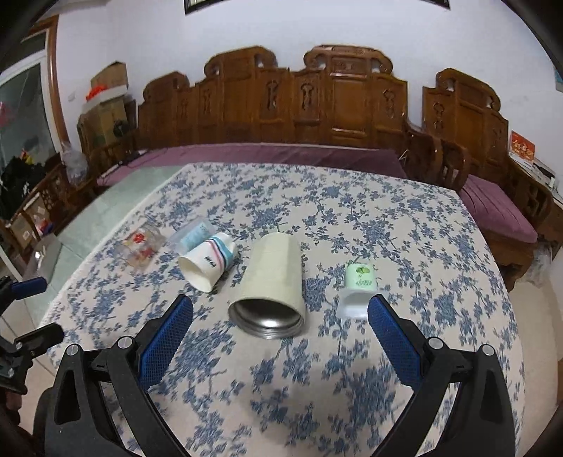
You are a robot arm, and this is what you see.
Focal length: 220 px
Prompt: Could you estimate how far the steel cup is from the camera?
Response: 272 millimeters

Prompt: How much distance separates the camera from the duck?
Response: duck not found

